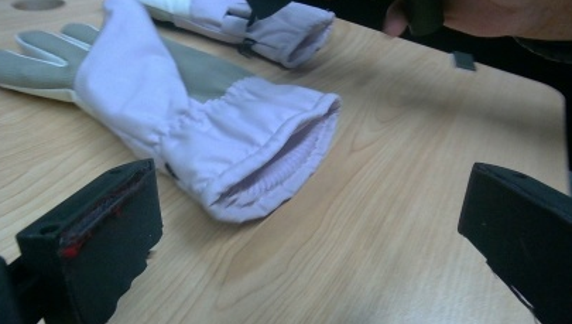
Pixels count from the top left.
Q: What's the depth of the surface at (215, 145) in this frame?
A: 13.8 cm.
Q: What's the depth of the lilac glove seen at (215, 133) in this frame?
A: 15.1 cm.
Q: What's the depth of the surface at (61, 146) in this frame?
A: 17.9 cm.
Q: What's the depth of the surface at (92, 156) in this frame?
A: 17.5 cm.
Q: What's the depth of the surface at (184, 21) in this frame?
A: 30.1 cm.
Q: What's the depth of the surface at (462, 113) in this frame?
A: 25.9 cm.
